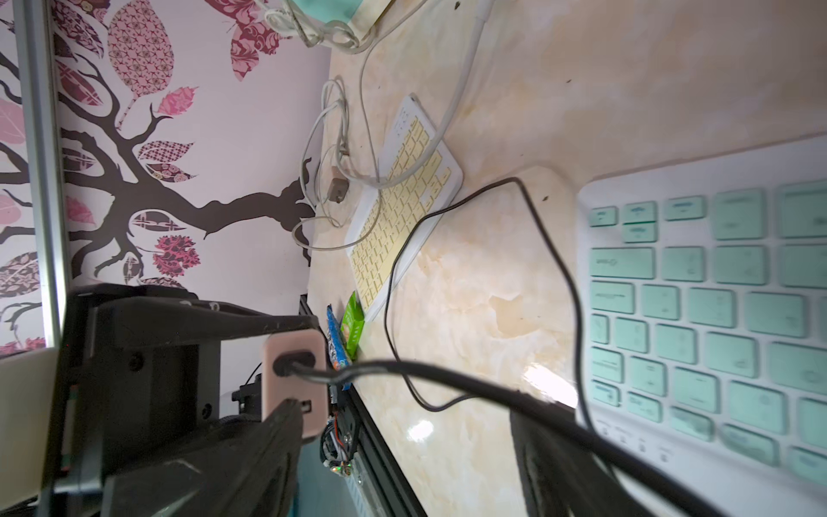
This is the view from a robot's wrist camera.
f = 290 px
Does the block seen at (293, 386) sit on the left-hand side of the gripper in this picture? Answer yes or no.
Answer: yes
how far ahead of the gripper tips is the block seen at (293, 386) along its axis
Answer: 2.2 centimetres
